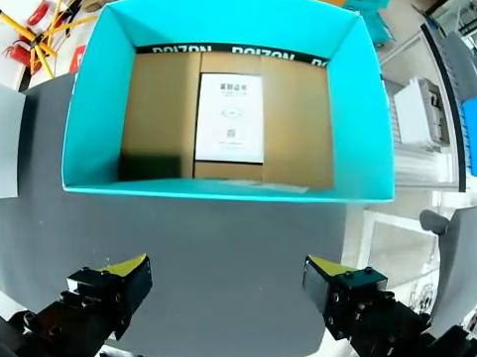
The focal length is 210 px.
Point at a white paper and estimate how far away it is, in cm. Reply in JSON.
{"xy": [231, 97], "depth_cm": 34.4}
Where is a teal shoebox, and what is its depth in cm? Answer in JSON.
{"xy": [266, 23], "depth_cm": 25.4}
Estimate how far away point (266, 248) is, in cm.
35.1
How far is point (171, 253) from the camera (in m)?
0.350
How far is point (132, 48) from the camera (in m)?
0.311
